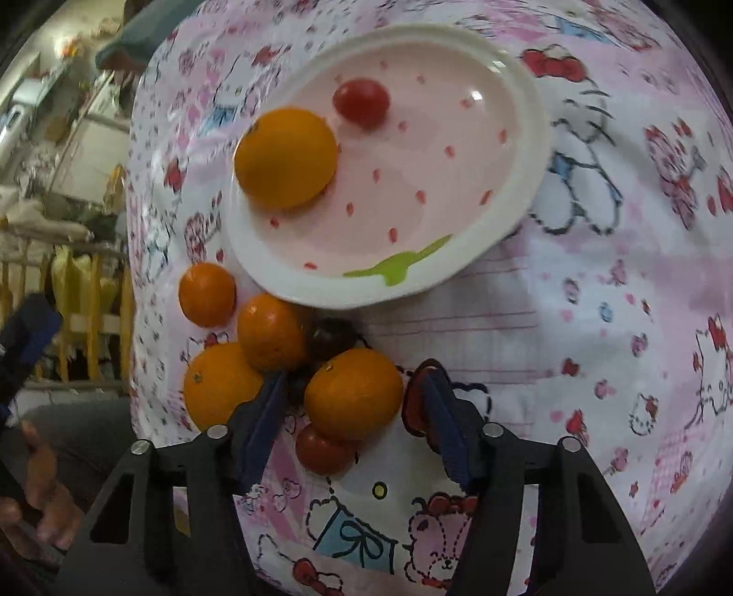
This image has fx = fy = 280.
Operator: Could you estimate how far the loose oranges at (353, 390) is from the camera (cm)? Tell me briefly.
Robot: I'd estimate 11.0 cm.
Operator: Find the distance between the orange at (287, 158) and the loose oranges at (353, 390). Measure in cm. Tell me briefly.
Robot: The distance is about 11.4 cm.
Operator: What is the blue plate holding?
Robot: The plate is pink and white, not blue; it holds an orange fruit and a small red one.
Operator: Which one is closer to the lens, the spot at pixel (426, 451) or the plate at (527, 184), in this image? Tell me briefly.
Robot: The plate at (527, 184) sits closer.
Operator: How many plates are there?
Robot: One plate.
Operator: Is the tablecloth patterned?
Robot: Yes, it has a cartoon print.
